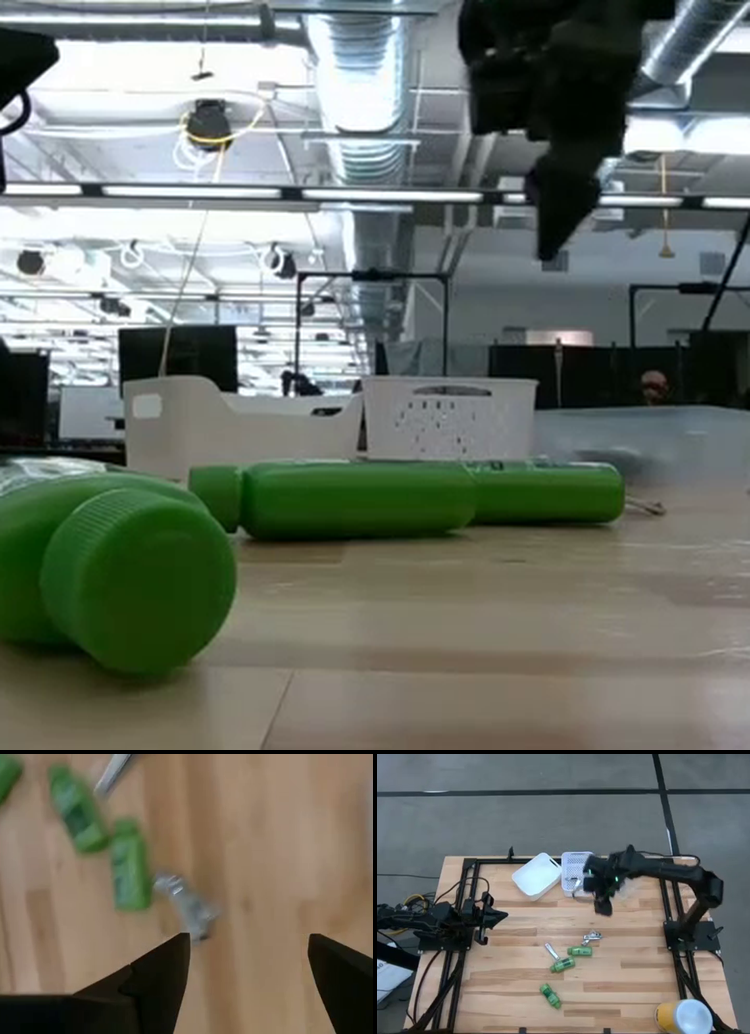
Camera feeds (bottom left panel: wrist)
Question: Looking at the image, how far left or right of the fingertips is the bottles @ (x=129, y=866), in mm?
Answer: Left: 112 mm

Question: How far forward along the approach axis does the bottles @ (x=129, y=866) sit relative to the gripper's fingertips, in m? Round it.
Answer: ~0.17 m

